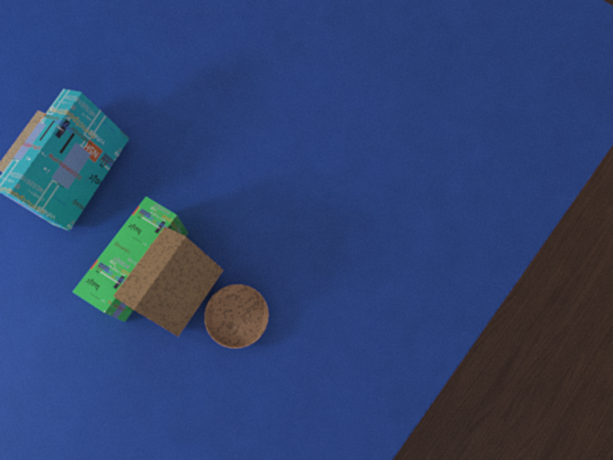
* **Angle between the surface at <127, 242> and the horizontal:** 0°
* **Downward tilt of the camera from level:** 71°
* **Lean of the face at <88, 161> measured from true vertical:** 23°
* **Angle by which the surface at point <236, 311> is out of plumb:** 90°
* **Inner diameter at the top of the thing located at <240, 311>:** 0.066 m
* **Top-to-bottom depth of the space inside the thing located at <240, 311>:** 0.011 m
